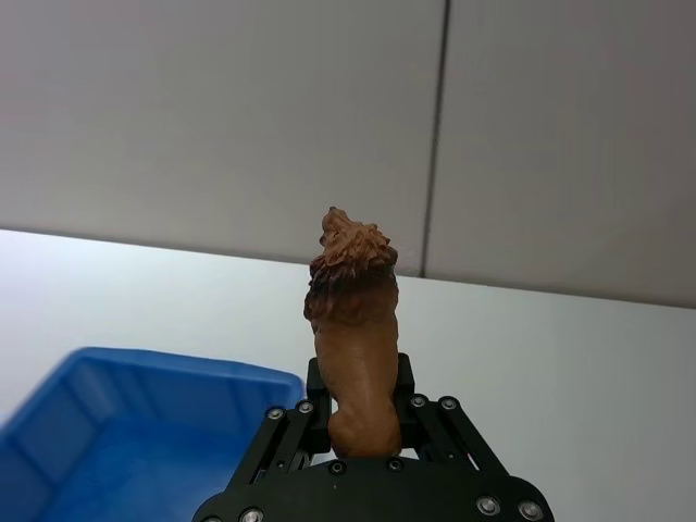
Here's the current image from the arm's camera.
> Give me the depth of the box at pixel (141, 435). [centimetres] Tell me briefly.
About 33 cm from the camera.
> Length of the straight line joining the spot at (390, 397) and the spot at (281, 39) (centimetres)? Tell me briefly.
Looks like 35 cm.
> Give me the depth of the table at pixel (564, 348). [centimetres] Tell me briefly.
40 cm or so.
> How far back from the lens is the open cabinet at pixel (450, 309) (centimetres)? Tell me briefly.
I'd need a view that shows the open cabinet, and this one doesn't.
